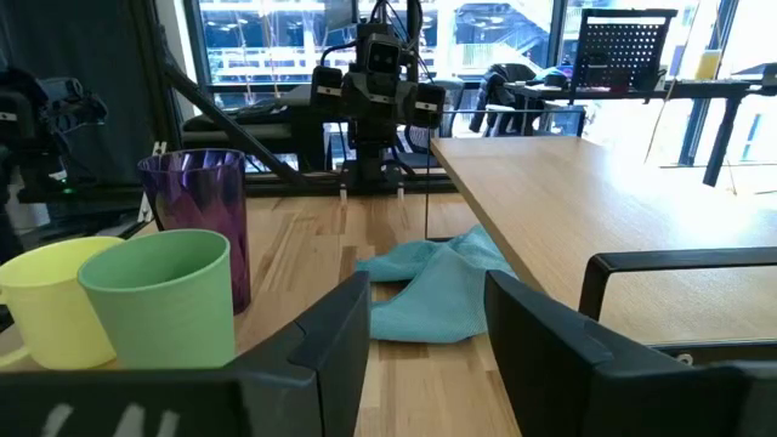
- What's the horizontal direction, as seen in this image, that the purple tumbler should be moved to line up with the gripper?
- Right.
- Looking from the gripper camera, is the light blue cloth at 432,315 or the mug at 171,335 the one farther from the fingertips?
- The light blue cloth.
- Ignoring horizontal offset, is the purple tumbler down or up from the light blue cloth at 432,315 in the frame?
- Up.
